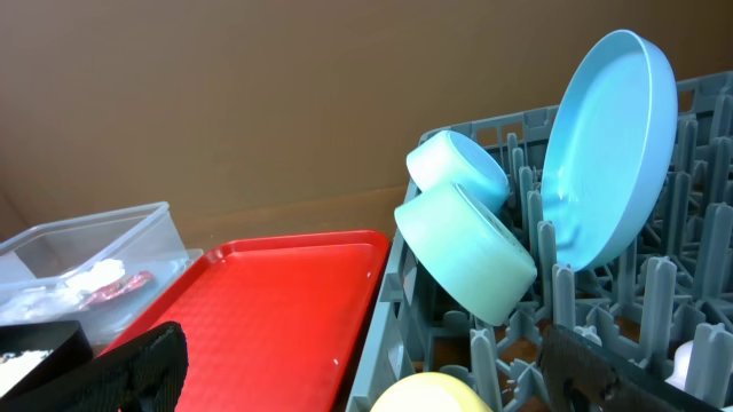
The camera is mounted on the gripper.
Q1. Which has the larger depth value, the point at column 581, row 279 or the point at column 181, row 40?
A1. point at column 181, row 40

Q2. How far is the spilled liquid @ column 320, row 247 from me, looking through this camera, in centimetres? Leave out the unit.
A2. Not visible.

Q3. Check whether the distance from the camera to the plate @ column 606, row 149 exceeds 13 cm.
A3. Yes.

Q4. Judging from the image, how far is the point at column 243, row 17 from the point at column 26, row 165, in centimetres? Leave out the unit.
A4. 61.8

